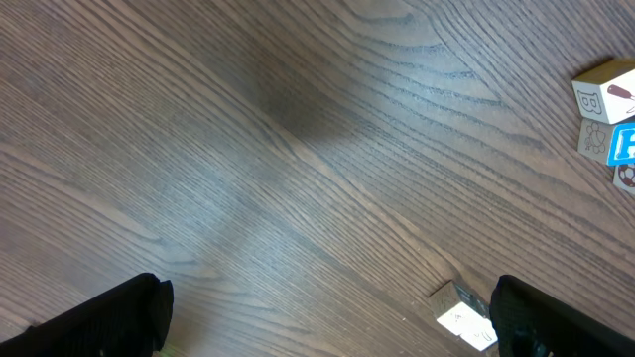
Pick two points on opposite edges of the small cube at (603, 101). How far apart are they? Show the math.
Physical span: about 4.0 cm
Opposite edges: (603, 64), (603, 122)
Apparent span = 122 - 64 = 58 px
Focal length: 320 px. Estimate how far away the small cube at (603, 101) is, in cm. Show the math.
Distance from the camera = focal length * physical span / apparent span = 320 * 4.0 / 58 = 22.1 cm
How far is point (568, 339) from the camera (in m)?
0.07
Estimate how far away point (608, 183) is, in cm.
26.3
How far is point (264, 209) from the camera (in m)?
0.29
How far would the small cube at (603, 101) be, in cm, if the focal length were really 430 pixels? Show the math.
Distance from the camera = focal length * physical span / apparent span = 430 * 4.0 / 58 = 29.7 cm
